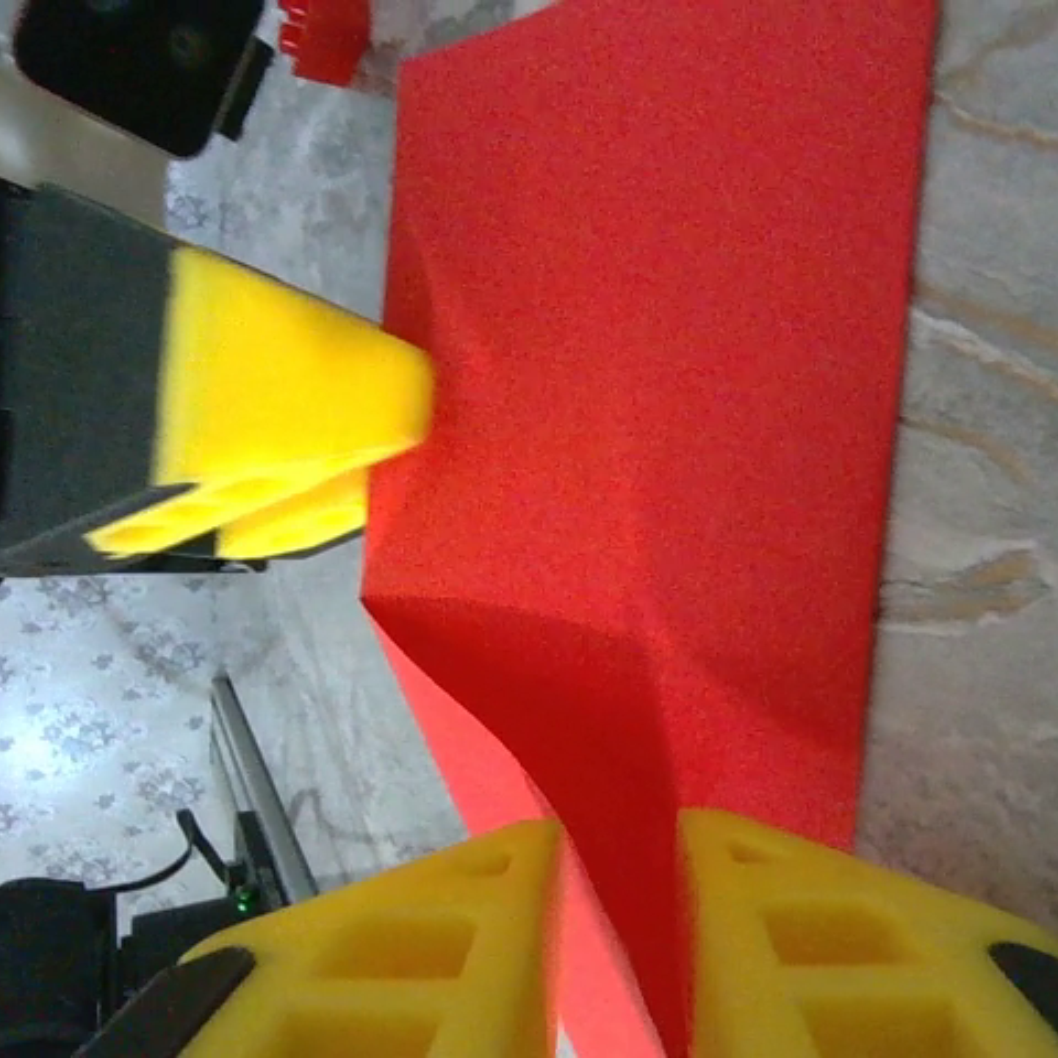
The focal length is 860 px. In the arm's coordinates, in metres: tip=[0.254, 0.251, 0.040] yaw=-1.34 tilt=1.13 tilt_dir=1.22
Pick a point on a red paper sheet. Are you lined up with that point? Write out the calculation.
Red paper sheet: pixel (655, 197)
Spot straight below the gripper: (798, 822)
Error right in the picture: about -0.015 m
Error up in the picture: about 0.084 m
Picture right, in the arm's axes = (cos(yaw), sin(yaw)) = (cos(-1.34), sin(-1.34)) = (0.229, -0.973)
Picture up, in the arm's axes = (-sin(yaw), cos(yaw)) = (0.973, 0.229)
Move = error right * picture right + error up * picture up = -0.015 * (0.229, -0.973) + 0.084 * (0.973, 0.229) = (0.078, 0.034) m
Target = tip + move = (0.254, 0.251) + (0.078, 0.034) = (0.332, 0.285) m
Length of the move = sqrt(0.078^2 + 0.034^2) = 0.085 m
Lined up (within 0.02 m)? 0.085 >= 0.02, so no
